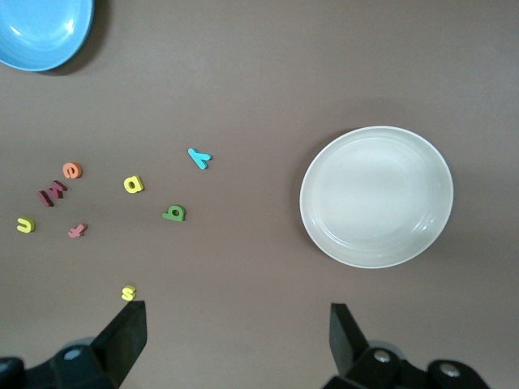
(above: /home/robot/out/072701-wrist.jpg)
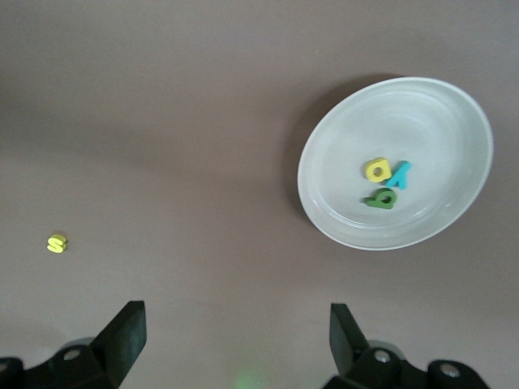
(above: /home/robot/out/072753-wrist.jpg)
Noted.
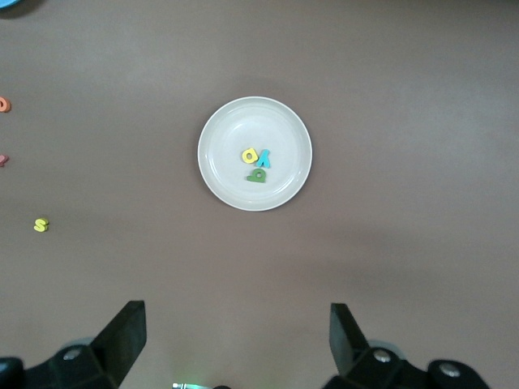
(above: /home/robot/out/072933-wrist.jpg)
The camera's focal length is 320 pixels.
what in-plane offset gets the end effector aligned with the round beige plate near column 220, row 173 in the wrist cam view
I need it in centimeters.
I'd say 6.0 centimetres left and 5.2 centimetres up.
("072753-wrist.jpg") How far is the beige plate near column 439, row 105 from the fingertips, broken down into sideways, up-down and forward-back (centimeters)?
You'd move 18.7 centimetres right, 13.1 centimetres up and 15.6 centimetres forward.
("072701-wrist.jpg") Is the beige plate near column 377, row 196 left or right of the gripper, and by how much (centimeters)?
It's 17.4 centimetres right.
